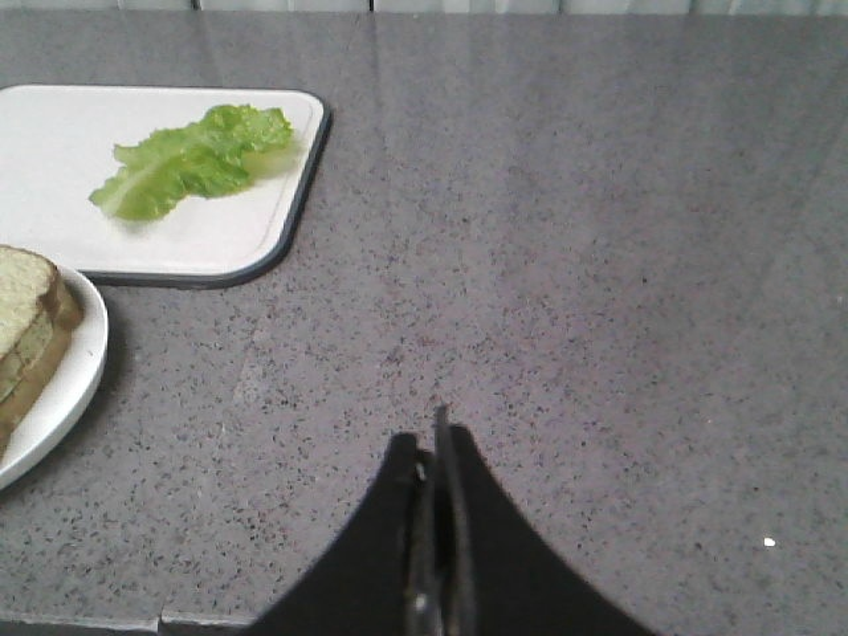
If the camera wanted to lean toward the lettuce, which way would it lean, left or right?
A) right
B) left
B) left
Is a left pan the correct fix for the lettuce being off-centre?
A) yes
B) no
A) yes
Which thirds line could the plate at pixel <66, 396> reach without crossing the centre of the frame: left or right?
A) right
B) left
B) left
